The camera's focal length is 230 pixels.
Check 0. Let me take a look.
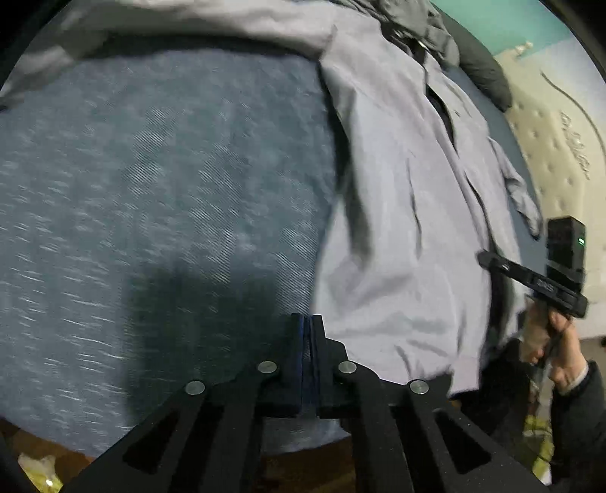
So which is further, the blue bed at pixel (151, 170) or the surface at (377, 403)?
My answer is the blue bed at pixel (151, 170).
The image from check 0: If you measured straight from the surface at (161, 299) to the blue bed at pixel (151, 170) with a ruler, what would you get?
roughly 86 millimeters
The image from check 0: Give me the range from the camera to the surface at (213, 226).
I'd say 139 millimeters.
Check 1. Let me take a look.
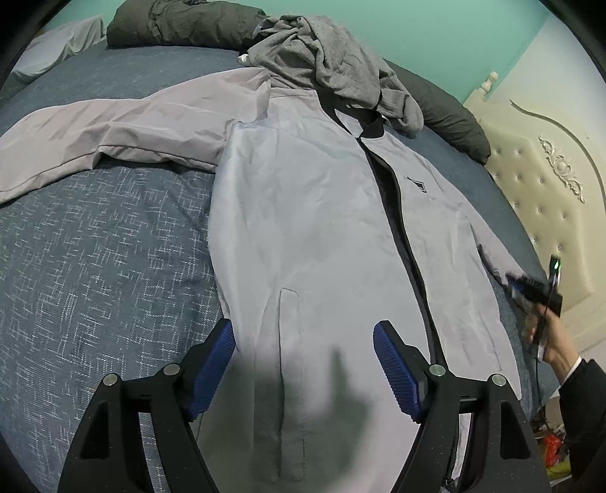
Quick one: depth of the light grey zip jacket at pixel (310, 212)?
The light grey zip jacket at pixel (310, 212) sits about 232 millimeters away.
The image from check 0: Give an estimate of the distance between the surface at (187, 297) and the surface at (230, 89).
172 millimeters or so.
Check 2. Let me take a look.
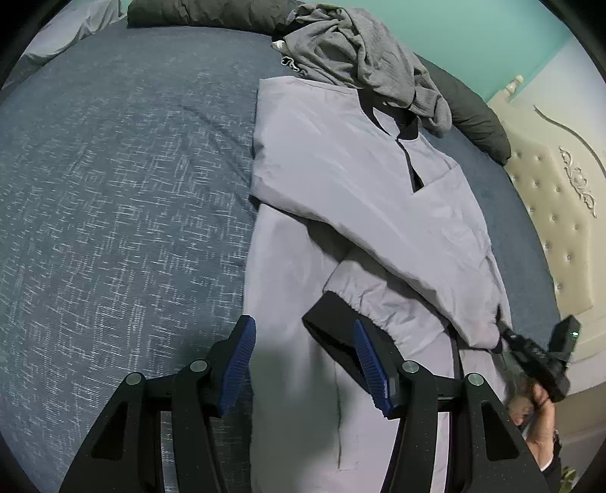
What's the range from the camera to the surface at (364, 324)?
Roughly 106 millimeters.
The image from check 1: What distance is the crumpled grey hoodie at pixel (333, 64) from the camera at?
400 millimeters, roughly.
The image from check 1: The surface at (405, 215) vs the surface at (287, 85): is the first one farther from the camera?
Nope
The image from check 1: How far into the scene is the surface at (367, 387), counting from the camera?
Somewhere near 165 millimeters.
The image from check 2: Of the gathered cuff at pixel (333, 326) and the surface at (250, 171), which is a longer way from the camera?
The more distant is the surface at (250, 171).
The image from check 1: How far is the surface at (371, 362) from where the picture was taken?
That's 178 millimeters.
